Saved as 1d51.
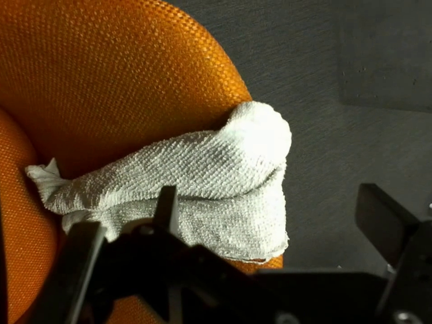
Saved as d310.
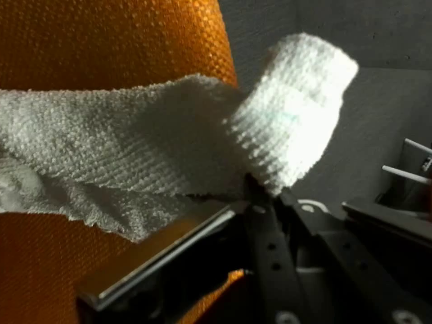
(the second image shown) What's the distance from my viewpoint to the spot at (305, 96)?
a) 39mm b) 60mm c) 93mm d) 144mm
d

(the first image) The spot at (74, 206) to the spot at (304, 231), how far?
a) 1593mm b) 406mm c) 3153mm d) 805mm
a

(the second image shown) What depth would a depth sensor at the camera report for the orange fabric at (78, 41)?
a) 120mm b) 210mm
b

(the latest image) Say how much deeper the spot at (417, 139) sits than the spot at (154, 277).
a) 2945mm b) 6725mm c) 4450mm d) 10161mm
a

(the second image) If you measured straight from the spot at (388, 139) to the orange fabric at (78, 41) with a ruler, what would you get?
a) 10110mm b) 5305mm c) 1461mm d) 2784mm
d

